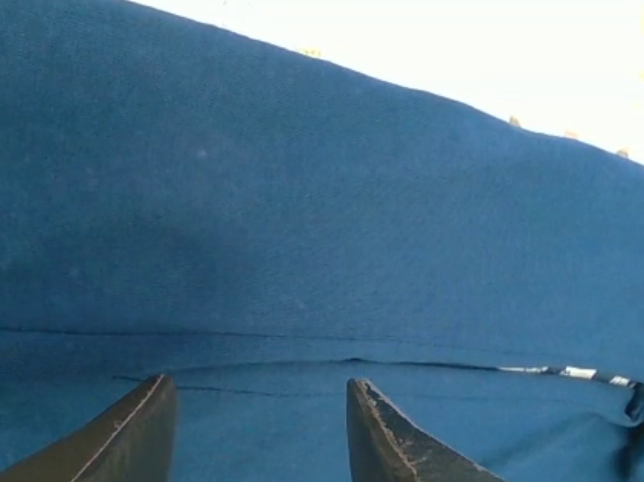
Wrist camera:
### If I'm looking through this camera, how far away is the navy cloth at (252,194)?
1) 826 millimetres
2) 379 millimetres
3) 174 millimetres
3

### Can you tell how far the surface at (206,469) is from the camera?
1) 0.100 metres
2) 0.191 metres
2

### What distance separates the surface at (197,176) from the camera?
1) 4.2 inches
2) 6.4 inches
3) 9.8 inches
2

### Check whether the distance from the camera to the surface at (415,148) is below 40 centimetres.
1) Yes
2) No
1

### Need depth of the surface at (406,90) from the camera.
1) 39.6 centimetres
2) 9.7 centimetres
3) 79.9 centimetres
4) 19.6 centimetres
4

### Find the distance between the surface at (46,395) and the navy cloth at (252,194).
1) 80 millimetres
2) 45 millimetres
1

